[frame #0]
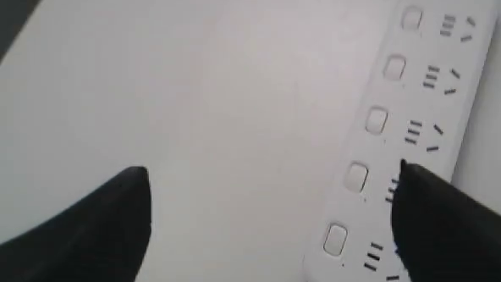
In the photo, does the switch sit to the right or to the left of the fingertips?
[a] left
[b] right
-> b
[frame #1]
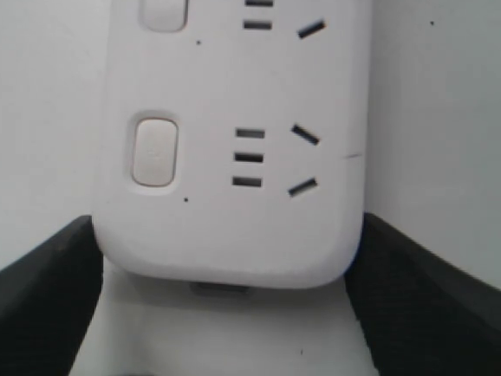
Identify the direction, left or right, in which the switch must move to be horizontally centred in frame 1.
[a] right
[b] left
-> a
